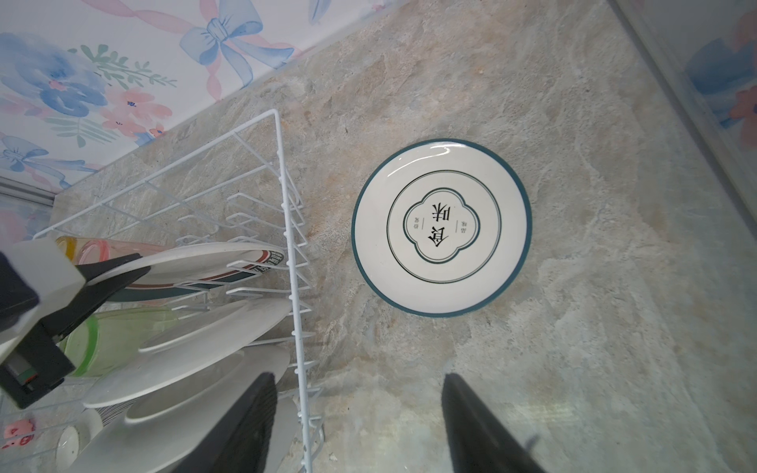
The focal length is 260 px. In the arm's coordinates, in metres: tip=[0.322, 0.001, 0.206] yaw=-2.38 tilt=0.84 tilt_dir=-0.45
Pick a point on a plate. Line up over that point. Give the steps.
Plate: at (442, 209)
Spot straight below the gripper: (426, 346)
Gap right in the picture ≈ 0.029 m
Gap up in the picture ≈ 0.131 m
Picture right, in the arm's axes = (cos(yaw), sin(yaw)) = (cos(-2.38), sin(-2.38)) = (-0.724, -0.690)
Picture up, in the arm's axes = (-sin(yaw), cos(yaw)) = (0.690, -0.724)
Move = gap right * picture right + gap up * picture up = 0.029 * (-0.724, -0.690) + 0.131 * (0.690, -0.724) = (0.069, -0.115) m
New position = tip + move = (0.322, 0.001) + (0.069, -0.115) = (0.391, -0.114) m
Length of the move = sqrt(0.069^2 + (-0.115)^2) = 0.134 m
Already lined up (within 0.02 m)? 0.134 >= 0.02, so no
